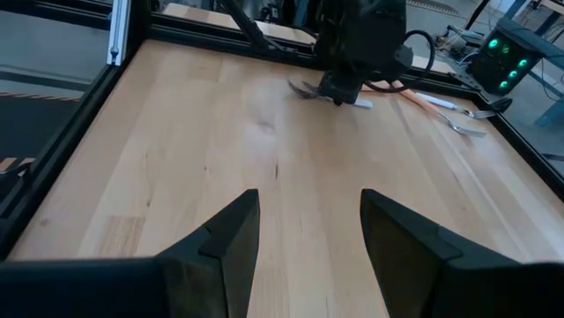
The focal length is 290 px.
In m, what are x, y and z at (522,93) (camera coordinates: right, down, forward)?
(2.735, -0.730, 3.213)

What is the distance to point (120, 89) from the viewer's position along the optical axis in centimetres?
40.7

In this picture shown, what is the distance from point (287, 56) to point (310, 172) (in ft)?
0.936

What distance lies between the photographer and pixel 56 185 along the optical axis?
284 millimetres

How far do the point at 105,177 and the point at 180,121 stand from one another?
121mm

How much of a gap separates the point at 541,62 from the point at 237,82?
384.7 cm

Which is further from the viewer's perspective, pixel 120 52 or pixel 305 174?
pixel 120 52

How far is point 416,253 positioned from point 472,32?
4.532 meters

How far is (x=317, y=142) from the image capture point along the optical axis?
0.422 m

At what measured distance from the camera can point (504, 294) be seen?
4.7 cm

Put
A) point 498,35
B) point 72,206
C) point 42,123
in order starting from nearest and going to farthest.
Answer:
point 72,206
point 42,123
point 498,35

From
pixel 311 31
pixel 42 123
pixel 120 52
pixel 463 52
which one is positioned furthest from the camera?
pixel 463 52

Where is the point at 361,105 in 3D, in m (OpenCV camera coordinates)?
(0.147, -0.095, 0.522)

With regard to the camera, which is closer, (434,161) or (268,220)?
(268,220)

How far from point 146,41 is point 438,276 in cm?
58.1

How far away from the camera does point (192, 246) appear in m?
0.065

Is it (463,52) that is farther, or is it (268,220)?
(463,52)

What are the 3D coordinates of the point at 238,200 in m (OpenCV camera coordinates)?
(-0.014, 0.014, 0.095)

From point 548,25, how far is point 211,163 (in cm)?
418.3

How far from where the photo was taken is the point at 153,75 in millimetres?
446

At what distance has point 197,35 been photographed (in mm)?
532

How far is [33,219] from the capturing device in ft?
0.841

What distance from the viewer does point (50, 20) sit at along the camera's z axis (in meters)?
0.477
